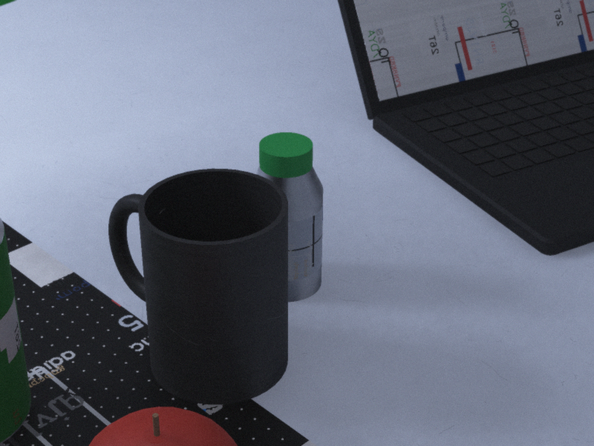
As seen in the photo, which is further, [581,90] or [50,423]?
[581,90]

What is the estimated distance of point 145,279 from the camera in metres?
0.55

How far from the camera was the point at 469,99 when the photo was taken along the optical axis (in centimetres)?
84.5

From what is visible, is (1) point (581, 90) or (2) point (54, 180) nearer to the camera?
(2) point (54, 180)

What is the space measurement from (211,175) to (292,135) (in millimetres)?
67

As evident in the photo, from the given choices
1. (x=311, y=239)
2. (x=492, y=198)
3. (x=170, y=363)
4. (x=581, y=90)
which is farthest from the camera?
(x=581, y=90)

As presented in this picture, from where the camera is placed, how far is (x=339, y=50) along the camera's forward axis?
0.96 metres

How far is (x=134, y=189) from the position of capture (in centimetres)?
74.8

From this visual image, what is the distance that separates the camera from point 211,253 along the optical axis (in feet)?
1.68

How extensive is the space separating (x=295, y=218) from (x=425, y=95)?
27.1 cm

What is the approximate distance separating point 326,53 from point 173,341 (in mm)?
467

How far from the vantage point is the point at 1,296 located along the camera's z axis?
49.9cm

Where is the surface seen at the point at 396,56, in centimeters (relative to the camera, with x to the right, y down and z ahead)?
(7.6, -12.7, 83.2)

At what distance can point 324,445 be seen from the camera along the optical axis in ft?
1.76

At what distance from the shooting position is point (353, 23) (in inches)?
32.25

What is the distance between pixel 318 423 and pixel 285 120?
1.125ft

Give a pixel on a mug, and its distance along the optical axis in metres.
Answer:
(210, 284), 0.520 metres

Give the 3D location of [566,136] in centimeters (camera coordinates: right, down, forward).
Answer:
(19.5, -6.3, 79.2)
